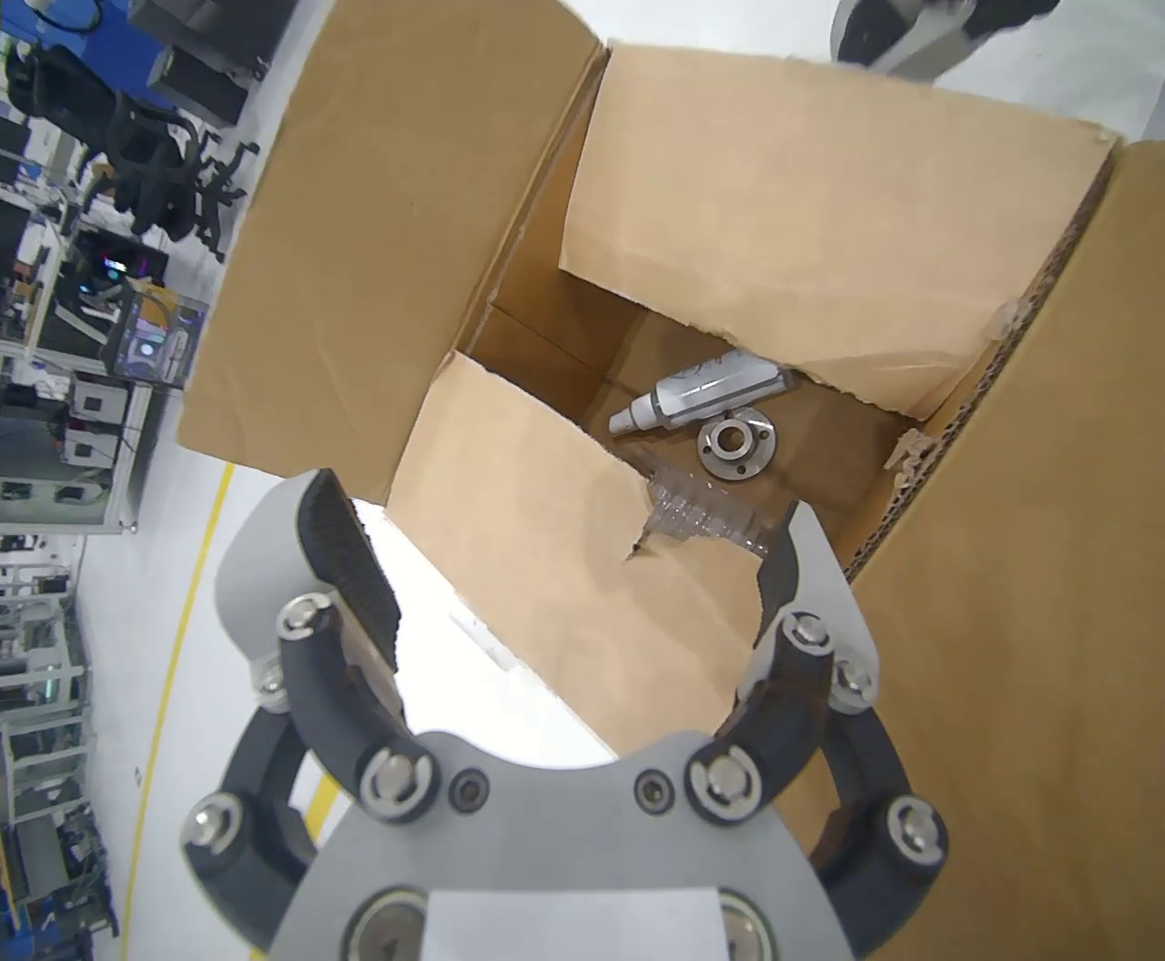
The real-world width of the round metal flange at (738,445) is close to 2.3in.
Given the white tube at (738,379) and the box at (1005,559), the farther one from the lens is the white tube.
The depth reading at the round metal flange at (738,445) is 12.9in.
